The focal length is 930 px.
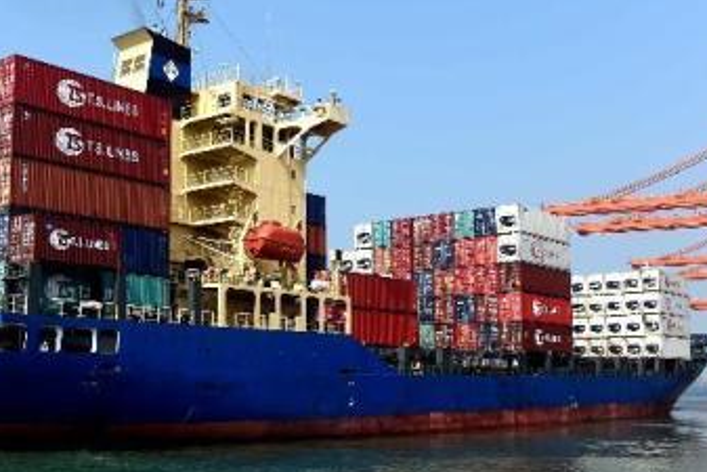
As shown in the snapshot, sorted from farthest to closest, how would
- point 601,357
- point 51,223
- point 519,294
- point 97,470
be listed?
1. point 601,357
2. point 519,294
3. point 51,223
4. point 97,470

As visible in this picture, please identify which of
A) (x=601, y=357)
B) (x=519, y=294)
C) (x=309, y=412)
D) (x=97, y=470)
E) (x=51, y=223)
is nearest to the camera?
(x=97, y=470)

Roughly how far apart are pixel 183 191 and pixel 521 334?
24325mm

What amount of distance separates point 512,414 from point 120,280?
28.9 m

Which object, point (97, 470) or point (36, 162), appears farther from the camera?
point (36, 162)

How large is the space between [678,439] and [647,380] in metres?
23.6

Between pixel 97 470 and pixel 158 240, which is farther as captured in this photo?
pixel 158 240

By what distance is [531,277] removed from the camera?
57.5 m

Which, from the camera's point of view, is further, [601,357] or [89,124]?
[601,357]

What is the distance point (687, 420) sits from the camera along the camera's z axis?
69.2 metres

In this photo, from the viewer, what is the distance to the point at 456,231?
58973 mm

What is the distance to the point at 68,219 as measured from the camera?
105 feet

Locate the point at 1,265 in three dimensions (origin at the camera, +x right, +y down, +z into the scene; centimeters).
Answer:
(-1205, 99, 3072)

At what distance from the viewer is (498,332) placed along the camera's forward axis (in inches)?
2206

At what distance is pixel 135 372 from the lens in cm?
3177

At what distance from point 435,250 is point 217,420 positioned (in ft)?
89.4

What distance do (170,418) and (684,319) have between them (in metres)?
58.8

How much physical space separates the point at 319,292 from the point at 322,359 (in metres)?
3.51

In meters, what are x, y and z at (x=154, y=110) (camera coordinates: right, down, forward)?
(-7.99, -5.06, 36.85)

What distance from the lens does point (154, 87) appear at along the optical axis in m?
39.5

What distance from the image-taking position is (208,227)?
40.8 m

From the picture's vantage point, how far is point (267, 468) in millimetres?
27980

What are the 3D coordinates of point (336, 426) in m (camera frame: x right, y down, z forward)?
(-0.76, 8.34, 40.66)
